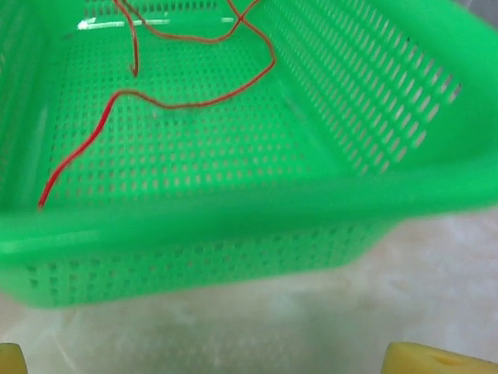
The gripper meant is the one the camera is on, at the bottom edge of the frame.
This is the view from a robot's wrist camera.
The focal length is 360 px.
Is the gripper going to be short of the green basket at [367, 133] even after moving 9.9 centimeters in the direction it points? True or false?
true
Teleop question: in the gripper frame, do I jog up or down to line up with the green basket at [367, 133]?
up
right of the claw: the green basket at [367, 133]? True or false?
true
